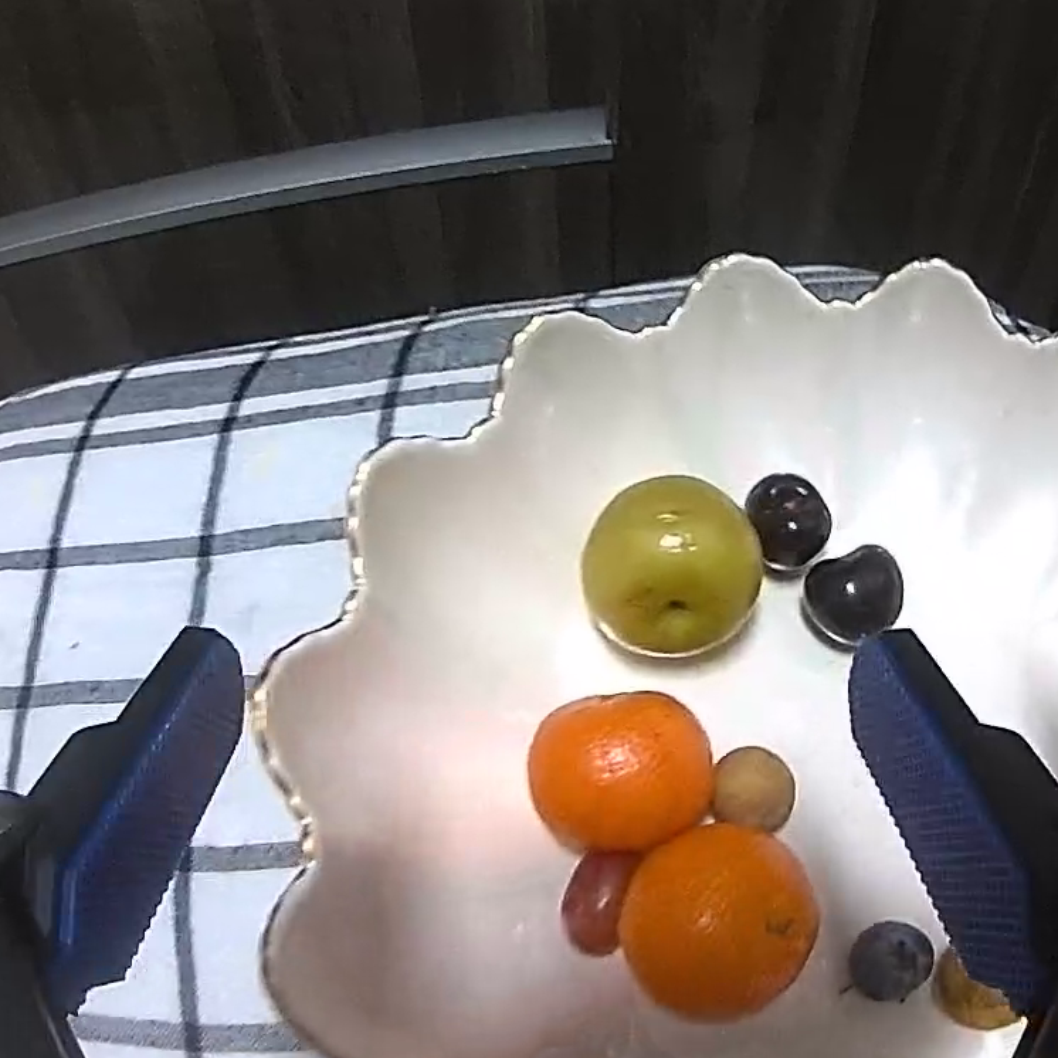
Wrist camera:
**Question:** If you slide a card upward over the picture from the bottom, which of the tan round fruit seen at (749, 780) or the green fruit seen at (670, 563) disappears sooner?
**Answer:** the tan round fruit

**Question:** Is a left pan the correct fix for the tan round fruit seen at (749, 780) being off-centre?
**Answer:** no

